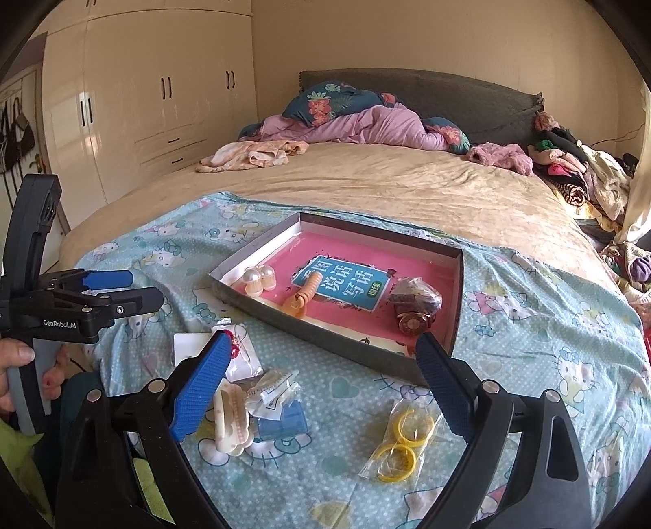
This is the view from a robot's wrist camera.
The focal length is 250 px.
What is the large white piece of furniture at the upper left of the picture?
A wardrobe with cupboard doors
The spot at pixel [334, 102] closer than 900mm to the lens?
No.
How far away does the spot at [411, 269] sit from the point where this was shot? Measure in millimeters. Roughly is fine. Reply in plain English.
The spot at [411, 269] sits about 366mm away.
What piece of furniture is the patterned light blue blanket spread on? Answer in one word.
Bed
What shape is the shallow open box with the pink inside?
It is rectangular.
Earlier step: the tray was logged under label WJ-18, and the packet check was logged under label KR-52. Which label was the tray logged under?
Label WJ-18
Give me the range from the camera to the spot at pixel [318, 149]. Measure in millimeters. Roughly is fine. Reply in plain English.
Its depth is about 1211mm.
